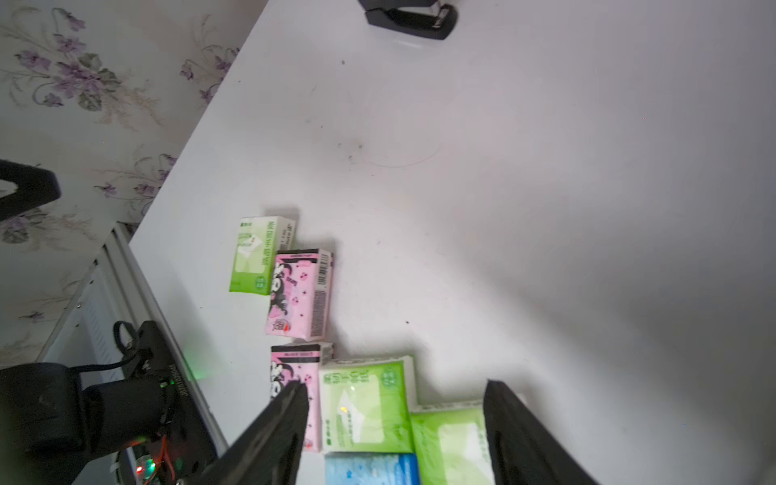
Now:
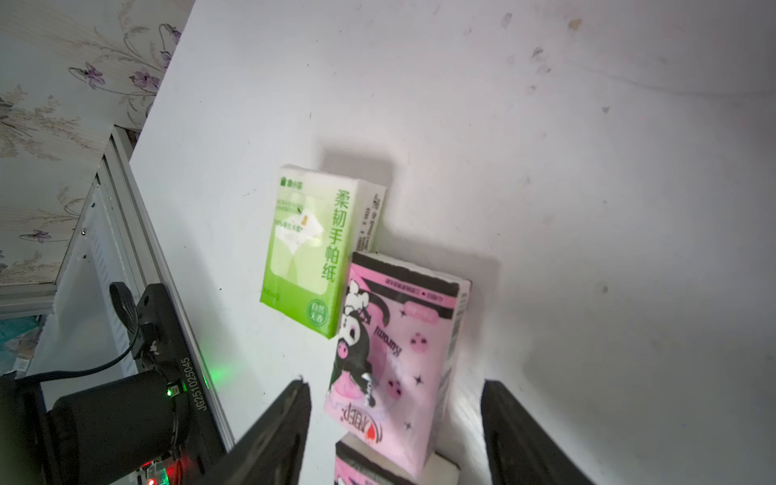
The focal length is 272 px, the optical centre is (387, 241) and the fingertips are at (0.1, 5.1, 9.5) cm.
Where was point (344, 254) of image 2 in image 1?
[272, 250]
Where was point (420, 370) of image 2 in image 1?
[305, 288]
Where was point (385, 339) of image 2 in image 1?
[290, 281]
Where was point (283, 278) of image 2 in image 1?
[242, 272]
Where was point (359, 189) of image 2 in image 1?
[279, 220]
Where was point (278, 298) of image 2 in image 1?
[240, 284]
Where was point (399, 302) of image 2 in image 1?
[295, 262]
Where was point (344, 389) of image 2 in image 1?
[273, 314]
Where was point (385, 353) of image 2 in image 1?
[290, 287]
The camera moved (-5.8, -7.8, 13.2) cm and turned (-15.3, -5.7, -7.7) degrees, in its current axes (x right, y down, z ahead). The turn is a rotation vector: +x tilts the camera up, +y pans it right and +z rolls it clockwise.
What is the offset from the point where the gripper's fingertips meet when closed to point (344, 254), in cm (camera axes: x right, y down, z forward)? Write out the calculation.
Match in image 1: (272, 250)
Lens distortion: small
Corrected for the turn = (272, 250) rotated by (15.3, 5.7, 7.7) degrees = (304, 163)
Disparity in y = 163 - 254 = -91 px
Pixels from centre = 163 - 241 = -78 px
Depth = (focal length * move down - pixels from centre * move ahead) / disparity = (272 * (-7.8) - (-78) * 13.2) / (-91) = (-2121.6 - (-1029.6)) / (-91) = -1092 / (-91) = 12.0 cm
Right of the camera = (x - centre x) * depth / focal length = (344 - 387) * 12.0 / 272 = -1.9 cm
Down from the camera = (y - centre y) * depth / focal length = (254 - 241) * 12.0 / 272 = 0.6 cm
From the fingertips = (right, down, depth) - fingertips = (-1.9, 0.6, 12.0) - (0.1, 5.1, 9.5) = (-2.0, -4.5, 2.5) cm
Between the fingers? no
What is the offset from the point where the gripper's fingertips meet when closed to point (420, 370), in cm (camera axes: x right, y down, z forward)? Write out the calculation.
Match in image 1: (305, 288)
Lens distortion: small
Corrected for the turn = (305, 288) rotated by (15.3, 5.7, 7.7) degrees = (334, 205)
Disparity in y = 205 - 370 = -165 px
Pixels from centre = 205 - 241 = -36 px
Depth = (focal length * move down - pixels from centre * move ahead) / disparity = (272 * (-7.8) - (-36) * 13.2) / (-165) = (-2121.6 - (-475.2)) / (-165) = -1646.4 / (-165) = 10.0 cm
Right of the camera: about 1.2 cm
Down from the camera: about 4.4 cm
From the fingertips = (right, down, depth) - fingertips = (1.2, 4.4, 10.0) - (0.1, 5.1, 9.5) = (1.1, -0.7, 0.5) cm
Between the fingers? maybe
